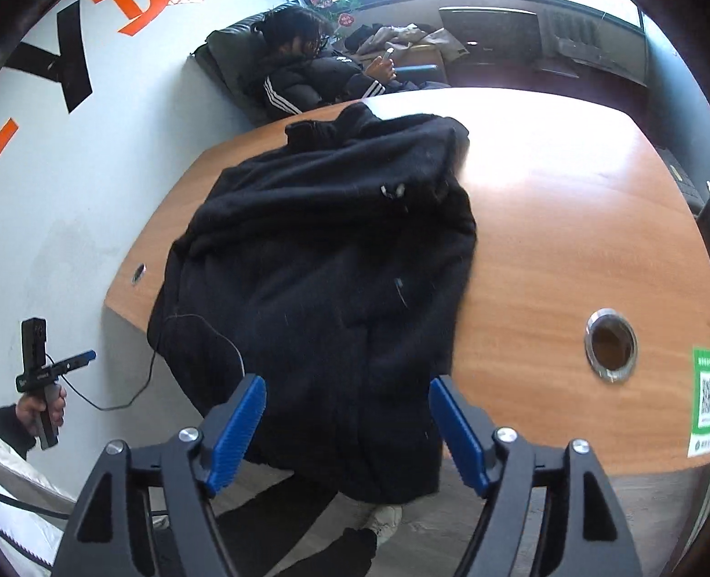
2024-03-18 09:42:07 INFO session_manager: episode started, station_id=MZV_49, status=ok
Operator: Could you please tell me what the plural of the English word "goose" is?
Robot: Geese
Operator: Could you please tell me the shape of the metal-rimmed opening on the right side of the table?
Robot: Round
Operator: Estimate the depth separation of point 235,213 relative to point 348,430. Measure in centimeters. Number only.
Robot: 16.8
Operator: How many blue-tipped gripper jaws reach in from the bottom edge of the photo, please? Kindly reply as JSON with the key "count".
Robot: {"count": 2}
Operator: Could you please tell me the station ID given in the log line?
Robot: MZV_49
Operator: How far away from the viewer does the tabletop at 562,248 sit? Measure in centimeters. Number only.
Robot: 24.1
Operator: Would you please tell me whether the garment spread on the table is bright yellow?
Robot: No, the garment on the table is very dark.
